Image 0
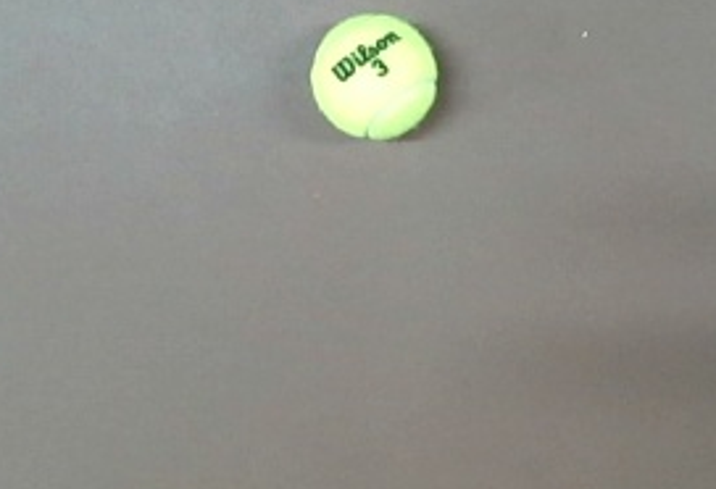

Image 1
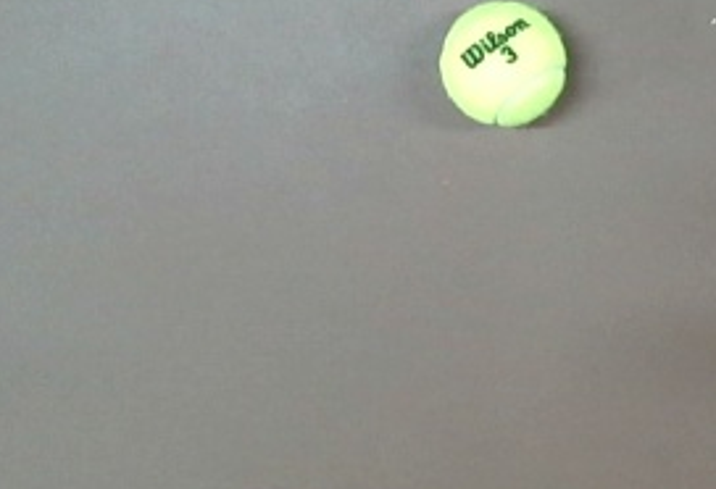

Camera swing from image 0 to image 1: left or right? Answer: Left.
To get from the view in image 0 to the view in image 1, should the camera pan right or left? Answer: Left.
